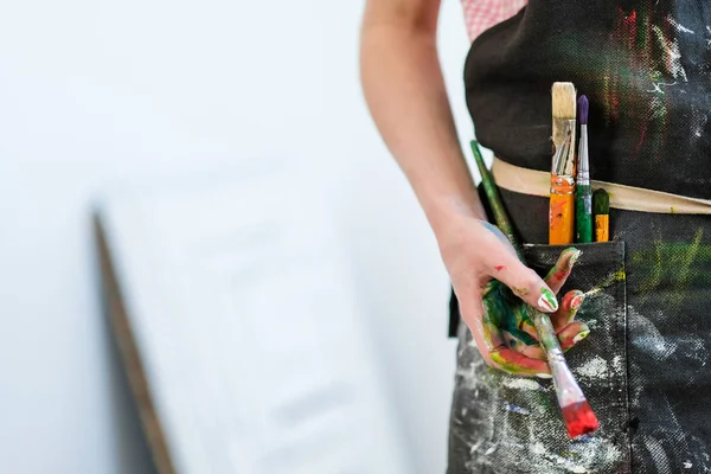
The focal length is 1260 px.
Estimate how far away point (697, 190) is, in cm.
103.0
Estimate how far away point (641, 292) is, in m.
1.03
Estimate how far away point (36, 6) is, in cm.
145.4
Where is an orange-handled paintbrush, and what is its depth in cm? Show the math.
Position in the image: (563, 165)
Endpoints: (561, 244), (564, 82)
Apparent size = √((564 − 561)² + (244 − 82)²) = 162 px
Actual size ≈ 13.5 cm
Depth = focal length × actual size / apparent size = 1260 × 13.5 / 162 = 105.0 cm
